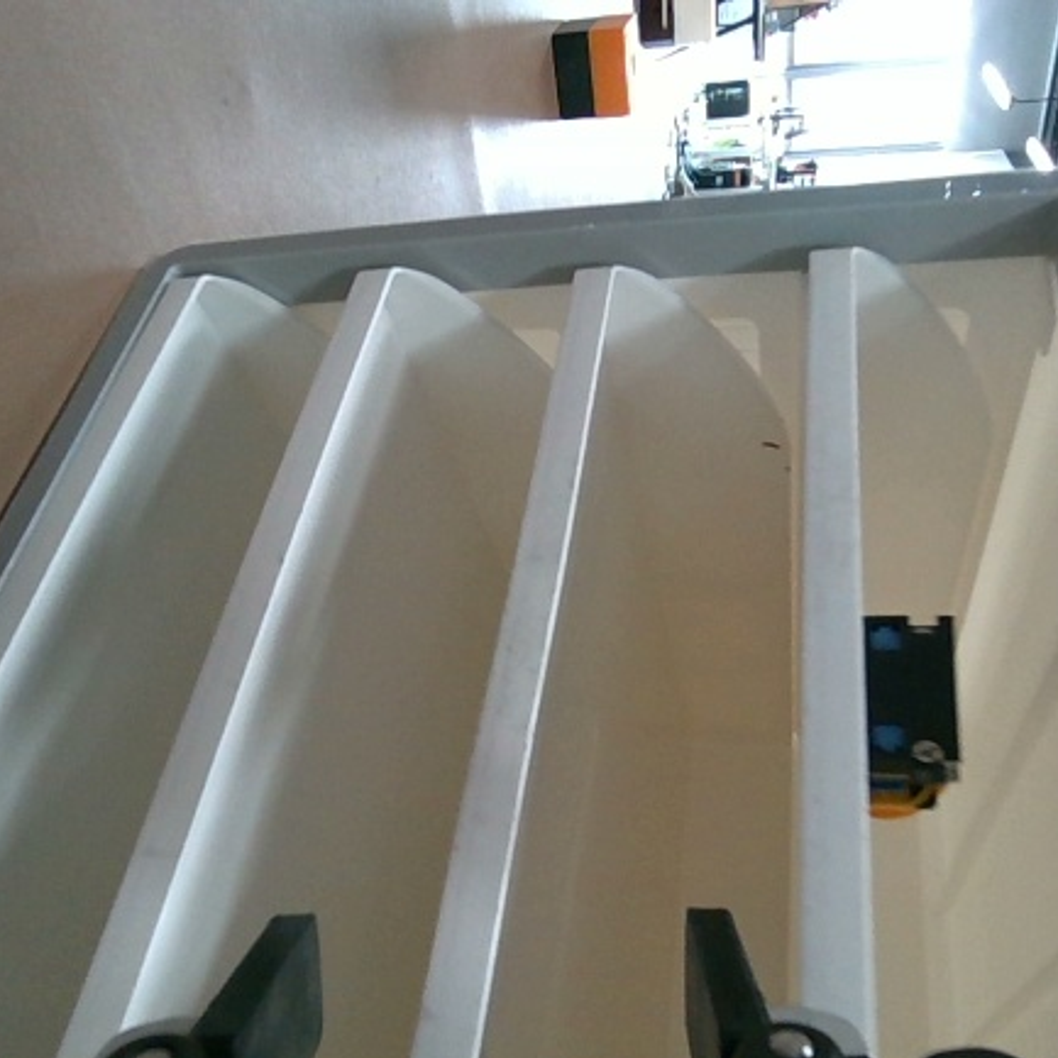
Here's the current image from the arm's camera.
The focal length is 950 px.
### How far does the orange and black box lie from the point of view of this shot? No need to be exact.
0.79 metres

